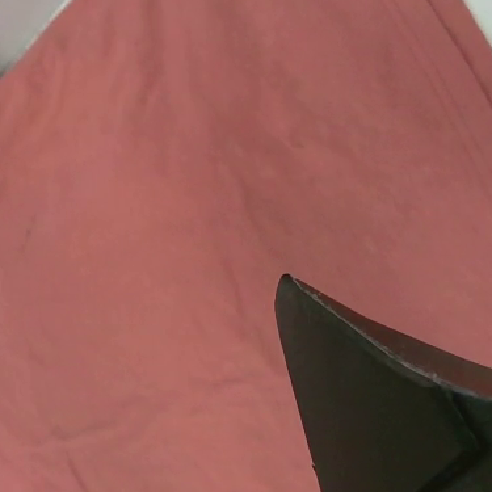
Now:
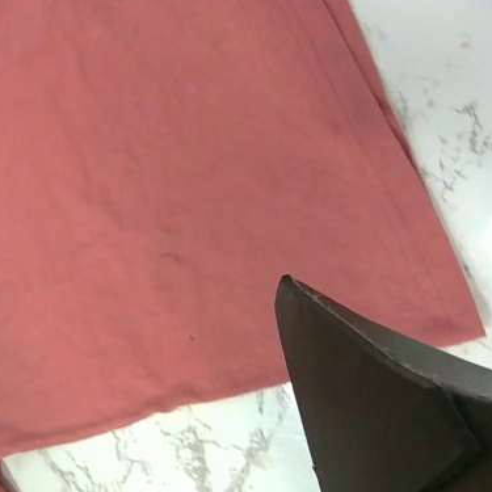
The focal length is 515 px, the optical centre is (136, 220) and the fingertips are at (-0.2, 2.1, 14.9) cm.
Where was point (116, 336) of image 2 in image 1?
[258, 479]
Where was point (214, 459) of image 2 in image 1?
out of view
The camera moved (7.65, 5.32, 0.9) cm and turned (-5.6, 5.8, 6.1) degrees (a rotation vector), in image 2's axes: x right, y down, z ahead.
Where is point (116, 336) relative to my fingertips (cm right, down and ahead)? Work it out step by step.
In image 1: (258, 479)
Lens distortion: small
Corrected for the turn = (258, 479) rotated by (5.6, -5.8, -6.1) degrees = (223, 404)
Parallax in x = 223 - 116 = 107 px
Pixels from centre = 223 - 136 = 87 px
Depth = (focal length * move right - pixels from centre * move ahead) / parallax = (515 * 7.65 - 87 * 0.9) / 107 = (3939.75 - 78.3) / 107 = 3861.45 / 107 = 36.1 cm
Right of the camera = (x - centre x) * depth / focal length = (116 - 136) * 36.1 / 515 = -1.4 cm
Down from the camera = (y - centre y) * depth / focal length = (336 - 220) * 36.1 / 515 = 8.1 cm
From the fingertips = (right, down, depth) - fingertips = (-1.4, 8.1, 36.1) - (-0.2, 2.1, 14.9) = (-1.2, 6.0, 21.2) cm
Is that point where the fingertips would close? no
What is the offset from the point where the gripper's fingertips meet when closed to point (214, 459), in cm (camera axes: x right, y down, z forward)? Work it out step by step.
In image 1: out of view, so can't triangulate
Depth ≈ 32.5 cm
Right of the camera = (x - centre x) * depth / focal length = (214 - 136) * 32.5 / 515 = 4.9 cm
Down from the camera = (y - centre y) * depth / focal length = (459 - 220) * 32.5 / 515 = 15.1 cm
From the fingertips = (right, down, depth) - fingertips = (4.9, 15.1, 32.5) - (-0.2, 2.1, 14.9) = (5.1, 13.0, 17.6) cm
Is that point where the fingertips would close? no
